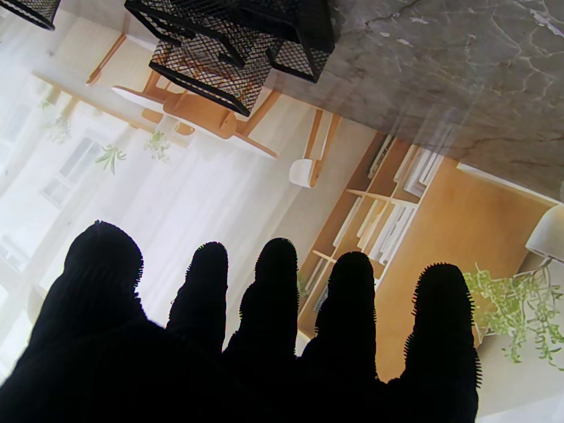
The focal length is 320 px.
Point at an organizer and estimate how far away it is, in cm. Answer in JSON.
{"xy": [236, 47], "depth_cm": 28.4}
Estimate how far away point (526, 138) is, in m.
0.312
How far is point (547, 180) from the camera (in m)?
0.384
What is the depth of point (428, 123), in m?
0.392
